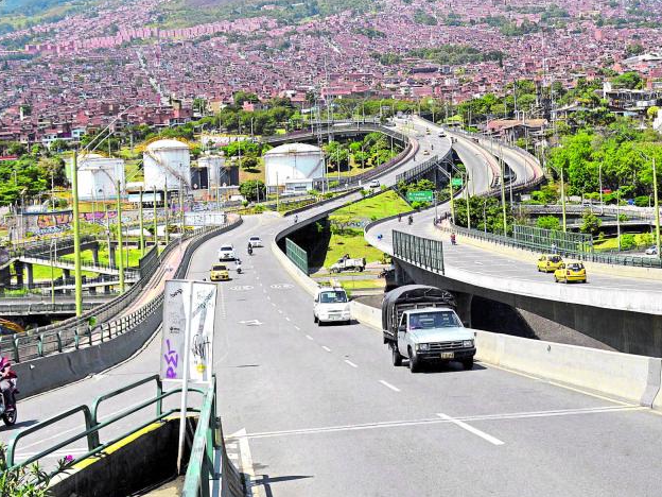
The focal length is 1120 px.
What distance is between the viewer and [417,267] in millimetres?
69185

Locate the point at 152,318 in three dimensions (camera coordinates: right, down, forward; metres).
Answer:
(-8.04, 3.14, 51.04)

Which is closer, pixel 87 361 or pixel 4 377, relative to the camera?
pixel 4 377

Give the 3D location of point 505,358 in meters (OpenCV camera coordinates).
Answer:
(4.47, 2.81, 28.48)

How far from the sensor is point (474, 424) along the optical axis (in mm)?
17985

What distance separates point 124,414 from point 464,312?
50.7 meters

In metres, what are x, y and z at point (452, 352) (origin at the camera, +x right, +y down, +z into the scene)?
(2.98, 2.54, 27.32)

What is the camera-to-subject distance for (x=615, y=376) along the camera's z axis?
2131 centimetres

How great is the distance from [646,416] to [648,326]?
21226mm

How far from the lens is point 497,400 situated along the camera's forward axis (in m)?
21.2

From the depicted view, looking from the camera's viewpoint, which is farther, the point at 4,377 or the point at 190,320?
the point at 4,377

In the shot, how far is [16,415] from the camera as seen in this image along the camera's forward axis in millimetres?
21529

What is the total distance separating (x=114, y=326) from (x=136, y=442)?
105 feet

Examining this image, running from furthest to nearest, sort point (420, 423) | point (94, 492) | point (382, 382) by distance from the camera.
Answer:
point (382, 382) > point (420, 423) > point (94, 492)

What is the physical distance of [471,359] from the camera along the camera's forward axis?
2756 centimetres

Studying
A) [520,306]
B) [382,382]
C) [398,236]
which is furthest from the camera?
[398,236]

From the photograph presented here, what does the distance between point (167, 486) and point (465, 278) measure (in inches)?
1718

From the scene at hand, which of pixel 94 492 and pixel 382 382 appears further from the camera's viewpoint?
pixel 382 382

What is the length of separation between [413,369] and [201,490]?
19422 mm

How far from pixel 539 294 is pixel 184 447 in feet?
110

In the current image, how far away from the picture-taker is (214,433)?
11931 mm

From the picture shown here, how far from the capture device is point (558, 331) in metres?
47.4

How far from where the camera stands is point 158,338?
48.0 m
